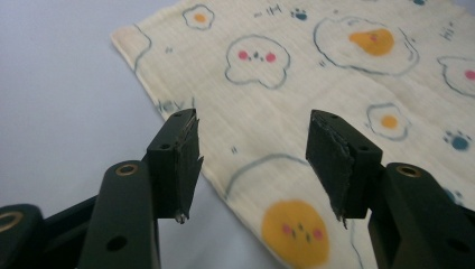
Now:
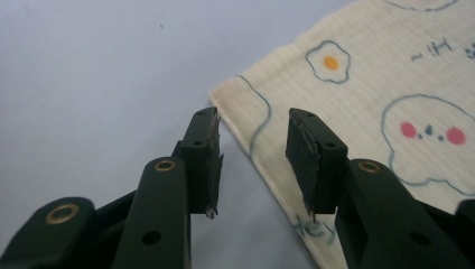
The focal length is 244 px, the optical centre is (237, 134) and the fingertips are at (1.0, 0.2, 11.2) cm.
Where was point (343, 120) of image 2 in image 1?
[200, 49]
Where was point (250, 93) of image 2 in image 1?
[139, 34]
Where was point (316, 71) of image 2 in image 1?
[188, 22]
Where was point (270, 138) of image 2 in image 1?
[148, 60]
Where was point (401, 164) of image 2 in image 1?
[233, 73]
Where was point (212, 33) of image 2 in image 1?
out of view
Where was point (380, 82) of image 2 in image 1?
[230, 29]
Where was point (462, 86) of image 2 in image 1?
[283, 32]
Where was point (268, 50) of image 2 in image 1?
[154, 10]
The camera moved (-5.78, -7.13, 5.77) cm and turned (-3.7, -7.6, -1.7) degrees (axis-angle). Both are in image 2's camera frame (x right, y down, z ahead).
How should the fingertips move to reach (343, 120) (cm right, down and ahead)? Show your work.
Match in image 1: (200, 49)
Lens distortion: small
Without the rotation = (200, 49) rotated by (3.7, 7.6, 1.7) degrees = (235, 31)
Disparity in x = 235 - 343 = -108 px
Pixels from centre = 235 - 237 = -2 px
Depth = (focal length × move right - pixels from centre × move ahead) / disparity = (244 × (-5.78) - (-2) × 5.77) / (-108) = (-1410.32 - (-11.54)) / (-108) = -1398.78 / (-108) = 13.0 cm
Right of the camera = (x - centre x) × depth / focal length = (343 - 237) × 13.0 / 244 = 5.6 cm
Down from the camera = (y - centre y) × depth / focal length = (120 - 134) × 13.0 / 244 = -0.7 cm
From the fingertips = (right, down, depth) - fingertips = (5.6, -0.7, 13.0) - (1.0, 0.2, 11.2) = (4.6, -0.9, 1.8) cm
Between the fingers? no
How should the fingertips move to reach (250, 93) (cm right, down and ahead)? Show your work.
Match in image 1: (139, 34)
Lens distortion: small
Without the rotation = (139, 34) rotated by (3.7, 7.6, 1.7) degrees = (176, 17)
Disparity in y = 17 - 93 = -76 px
Pixels from centre = 17 - 134 = -117 px
Depth = (focal length × move down - pixels from centre × move ahead) / disparity = (244 × (-7.13) - (-117) × 5.77) / (-76) = (-1739.72 - (-675.09)) / (-76) = -1064.63 / (-76) = 14.0 cm
Right of the camera = (x - centre x) × depth / focal length = (250 - 237) × 14.0 / 244 = 0.7 cm
Down from the camera = (y - centre y) × depth / focal length = (93 - 134) × 14.0 / 244 = -2.4 cm
From the fingertips = (right, down, depth) - fingertips = (0.7, -2.4, 14.0) - (1.0, 0.2, 11.2) = (-0.3, -2.6, 2.8) cm
Between the fingers? no
